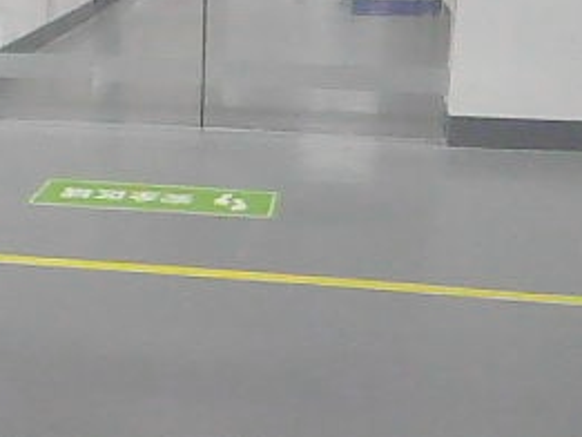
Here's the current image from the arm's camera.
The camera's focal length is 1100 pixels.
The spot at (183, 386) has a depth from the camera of 212 centimeters.
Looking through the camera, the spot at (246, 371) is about 220 centimeters away.
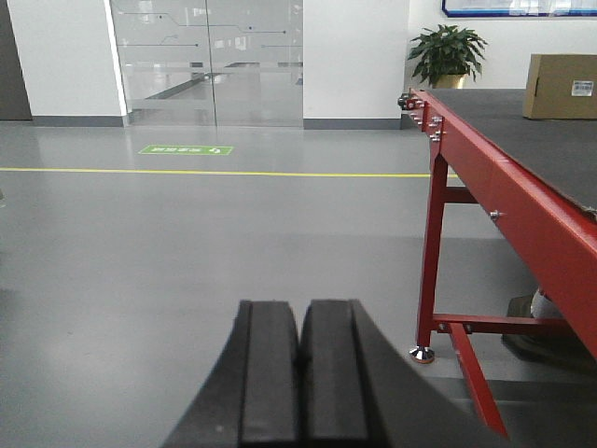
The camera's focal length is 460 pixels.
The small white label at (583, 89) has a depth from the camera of 113 centimeters.
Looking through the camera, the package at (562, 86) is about 114 centimeters away.
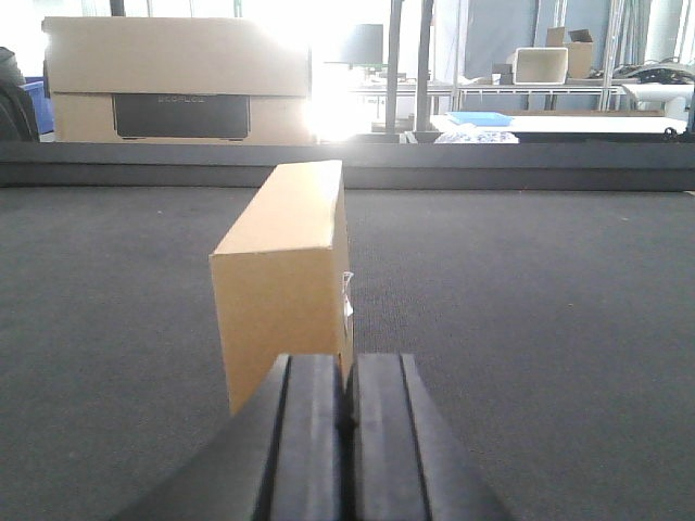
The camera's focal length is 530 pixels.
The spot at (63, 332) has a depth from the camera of 48 centimeters.
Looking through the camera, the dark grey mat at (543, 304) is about 53 centimeters away.
